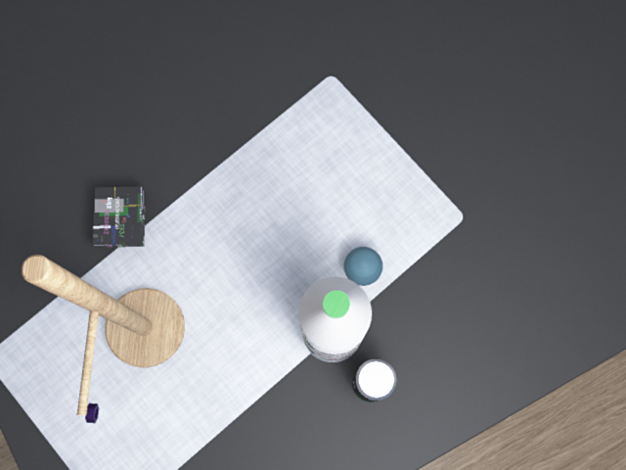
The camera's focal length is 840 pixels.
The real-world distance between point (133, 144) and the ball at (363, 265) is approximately 1.3 ft.
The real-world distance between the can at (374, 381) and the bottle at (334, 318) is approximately 0.6 ft.
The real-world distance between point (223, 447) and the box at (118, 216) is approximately 1.2 ft.
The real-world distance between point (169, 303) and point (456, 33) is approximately 2.0 ft.
